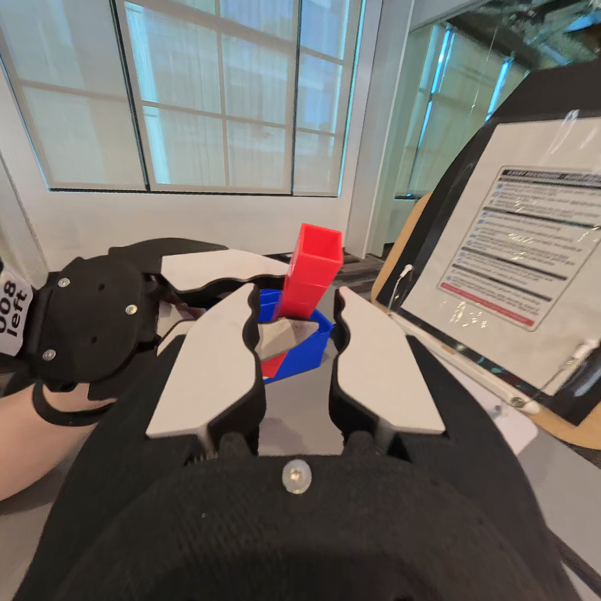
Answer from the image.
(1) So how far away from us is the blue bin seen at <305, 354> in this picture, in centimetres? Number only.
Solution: 45.9
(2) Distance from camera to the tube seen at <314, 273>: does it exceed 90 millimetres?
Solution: yep
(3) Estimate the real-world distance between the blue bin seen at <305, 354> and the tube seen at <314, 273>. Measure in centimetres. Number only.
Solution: 35.7
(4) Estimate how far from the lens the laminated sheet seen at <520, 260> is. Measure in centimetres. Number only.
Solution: 30.9
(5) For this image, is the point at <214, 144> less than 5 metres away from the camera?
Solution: yep
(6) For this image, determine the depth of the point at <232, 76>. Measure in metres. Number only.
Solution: 2.355
